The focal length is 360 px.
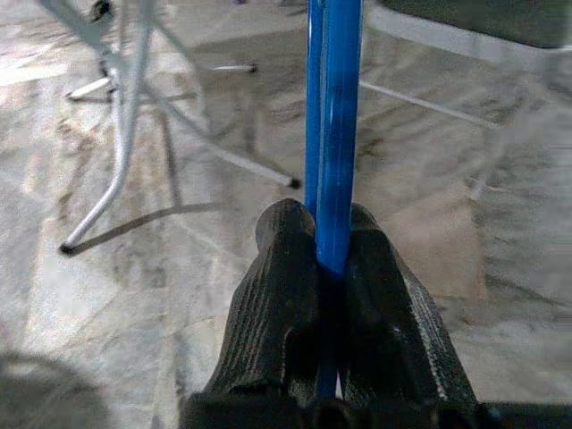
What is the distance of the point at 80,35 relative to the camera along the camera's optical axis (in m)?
0.58

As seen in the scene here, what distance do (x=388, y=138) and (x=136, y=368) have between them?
2.802 feet

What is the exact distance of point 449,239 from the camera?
2.892ft

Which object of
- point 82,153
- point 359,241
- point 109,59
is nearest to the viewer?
point 359,241

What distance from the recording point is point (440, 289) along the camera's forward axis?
0.83 m

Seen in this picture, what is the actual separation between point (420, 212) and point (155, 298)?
670mm

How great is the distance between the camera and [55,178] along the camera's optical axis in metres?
0.98

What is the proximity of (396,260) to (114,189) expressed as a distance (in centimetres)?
86.0

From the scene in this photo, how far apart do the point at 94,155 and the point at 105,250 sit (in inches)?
12.00

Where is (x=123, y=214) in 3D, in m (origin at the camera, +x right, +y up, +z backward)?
(-0.407, -0.005, -0.926)

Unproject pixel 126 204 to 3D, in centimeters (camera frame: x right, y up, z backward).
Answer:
(-40.6, 2.0, -94.0)

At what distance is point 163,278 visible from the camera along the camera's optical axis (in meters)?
0.84

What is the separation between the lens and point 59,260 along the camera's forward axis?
34.05 inches

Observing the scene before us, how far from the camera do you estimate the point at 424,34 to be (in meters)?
0.67

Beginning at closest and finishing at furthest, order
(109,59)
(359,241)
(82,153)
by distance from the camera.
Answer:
1. (359,241)
2. (109,59)
3. (82,153)

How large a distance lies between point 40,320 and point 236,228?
1.543 feet

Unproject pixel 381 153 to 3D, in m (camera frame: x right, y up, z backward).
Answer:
(0.271, 0.163, -1.010)

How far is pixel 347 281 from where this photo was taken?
66 mm

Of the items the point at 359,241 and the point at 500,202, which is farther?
the point at 500,202

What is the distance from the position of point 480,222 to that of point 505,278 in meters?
0.14

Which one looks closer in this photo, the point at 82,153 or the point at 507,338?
the point at 507,338

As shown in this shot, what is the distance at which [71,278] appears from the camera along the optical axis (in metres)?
0.84

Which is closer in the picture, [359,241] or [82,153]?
[359,241]
